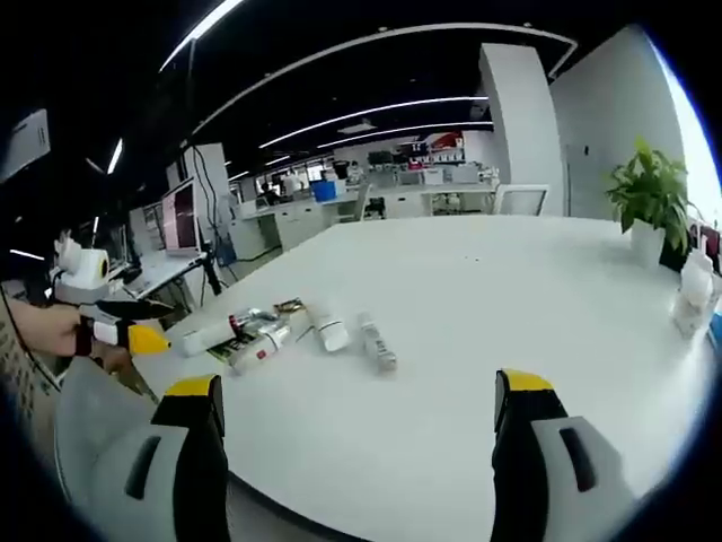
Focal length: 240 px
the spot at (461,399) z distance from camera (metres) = 0.225
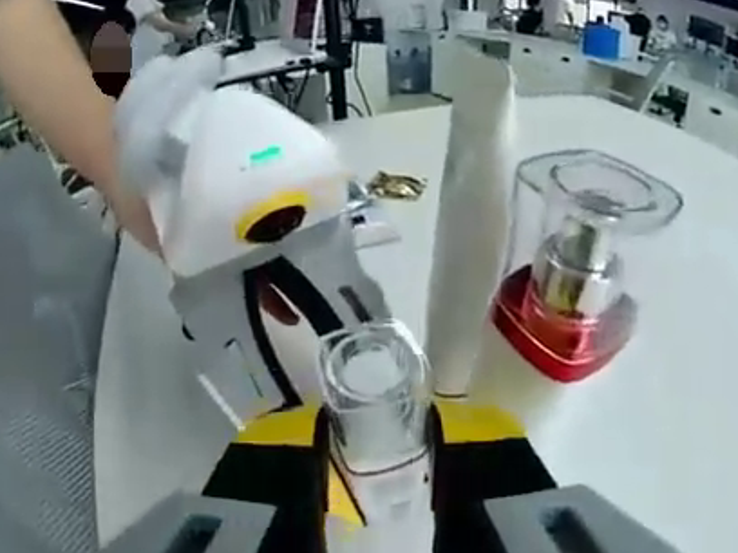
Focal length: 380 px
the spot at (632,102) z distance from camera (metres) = 1.673
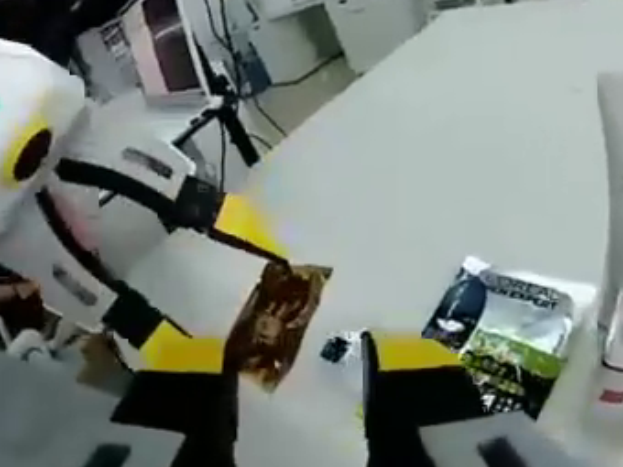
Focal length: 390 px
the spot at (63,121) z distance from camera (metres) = 0.121
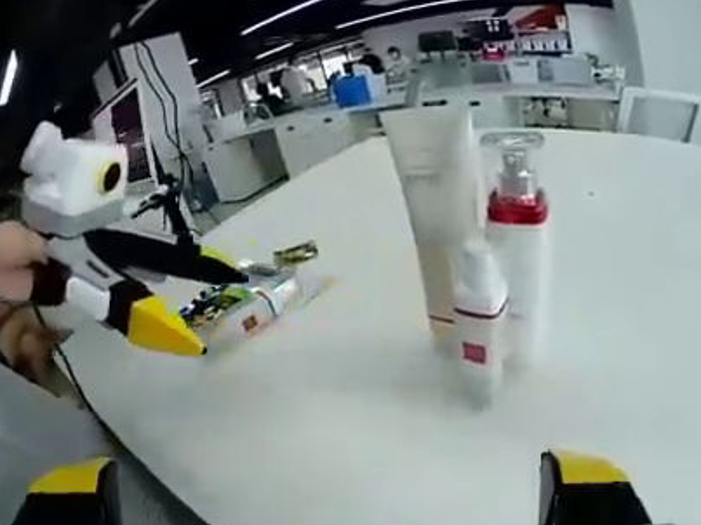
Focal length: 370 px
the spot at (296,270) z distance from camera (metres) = 0.485
